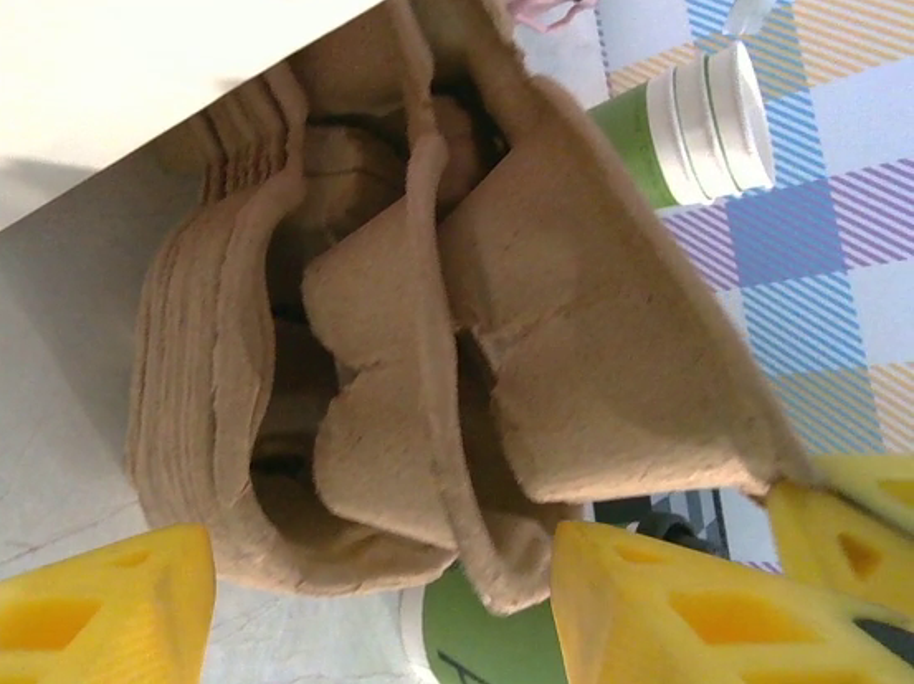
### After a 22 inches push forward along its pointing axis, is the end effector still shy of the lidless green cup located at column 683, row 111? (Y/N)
N.

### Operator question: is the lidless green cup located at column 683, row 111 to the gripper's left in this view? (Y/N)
N.

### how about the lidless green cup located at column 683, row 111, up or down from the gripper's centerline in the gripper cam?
Up.

